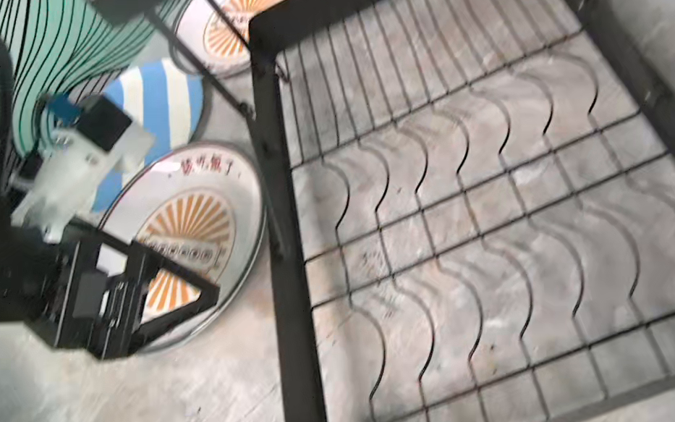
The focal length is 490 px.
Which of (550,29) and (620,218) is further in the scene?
(550,29)

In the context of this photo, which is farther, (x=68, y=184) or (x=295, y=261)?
(x=295, y=261)

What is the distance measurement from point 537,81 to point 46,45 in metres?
0.606

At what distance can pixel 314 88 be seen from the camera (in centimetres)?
50.6

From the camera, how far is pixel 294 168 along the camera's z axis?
47.2 centimetres

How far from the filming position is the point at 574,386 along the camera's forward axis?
29.6 centimetres

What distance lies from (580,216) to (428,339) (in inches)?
5.36

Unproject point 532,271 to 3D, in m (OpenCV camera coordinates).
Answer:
(0.138, 0.039, 0.333)

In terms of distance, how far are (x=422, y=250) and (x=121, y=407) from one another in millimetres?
287

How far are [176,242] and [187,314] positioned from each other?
0.154 meters

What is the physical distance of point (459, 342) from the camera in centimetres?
33.7

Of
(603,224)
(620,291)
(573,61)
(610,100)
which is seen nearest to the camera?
(620,291)

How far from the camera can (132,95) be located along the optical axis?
63.5cm

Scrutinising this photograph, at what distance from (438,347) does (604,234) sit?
0.137 metres

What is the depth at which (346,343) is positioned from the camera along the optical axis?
37.5 centimetres

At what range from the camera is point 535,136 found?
1.224ft

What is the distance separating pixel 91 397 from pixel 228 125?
27.1 centimetres

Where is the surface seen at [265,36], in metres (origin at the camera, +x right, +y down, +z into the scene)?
(-0.070, -0.167, 0.498)

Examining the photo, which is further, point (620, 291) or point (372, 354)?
point (372, 354)

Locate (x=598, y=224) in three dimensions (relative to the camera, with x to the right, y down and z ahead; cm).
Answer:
(18.4, 0.9, 32.6)

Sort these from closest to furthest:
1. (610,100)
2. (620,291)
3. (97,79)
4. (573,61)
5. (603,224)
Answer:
(620,291)
(603,224)
(610,100)
(573,61)
(97,79)

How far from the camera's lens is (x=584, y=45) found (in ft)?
1.272

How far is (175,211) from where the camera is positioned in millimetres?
513
